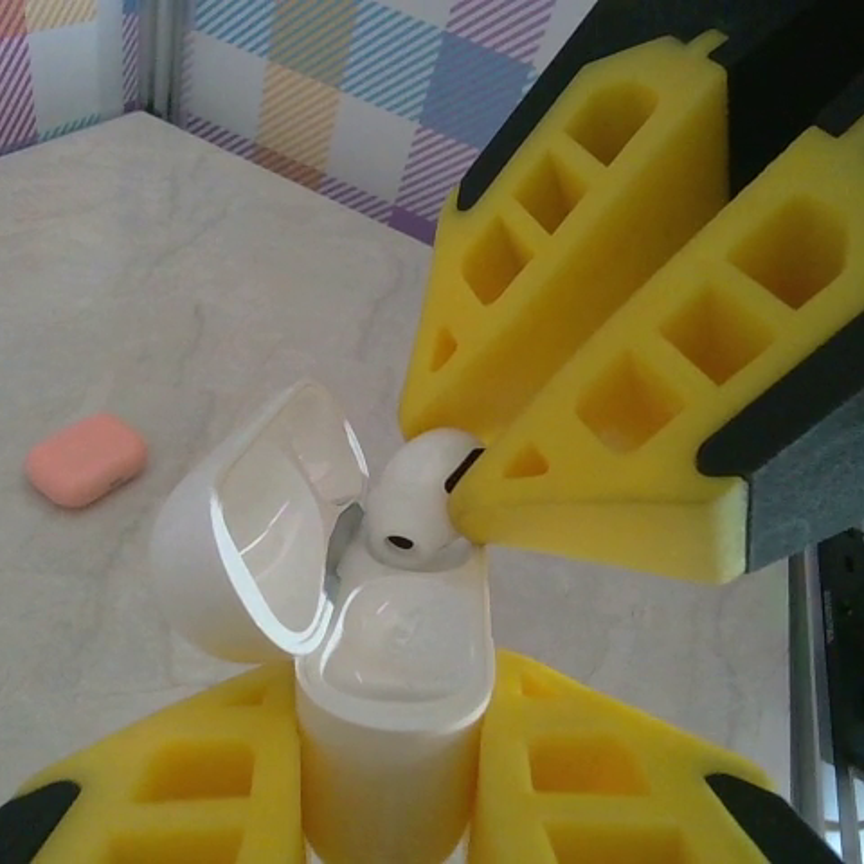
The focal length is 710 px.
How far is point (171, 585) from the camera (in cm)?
6.8
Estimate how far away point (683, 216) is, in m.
0.097
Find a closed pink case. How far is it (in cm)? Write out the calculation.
Position in the image: (89, 459)
Endpoints: (36, 491), (136, 431)
Size in the image = sqrt((136 - 36)^2 + (491 - 431)^2) = 117 px
Real size: about 6.0 cm
Distance from the camera = focal length * real size / size in the image = 710 * 6.0 / 117 = 36.4 cm
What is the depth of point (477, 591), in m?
0.089
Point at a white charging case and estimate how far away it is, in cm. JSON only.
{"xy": [393, 668], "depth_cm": 7.4}
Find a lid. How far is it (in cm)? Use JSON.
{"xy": [258, 542], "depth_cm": 7.6}
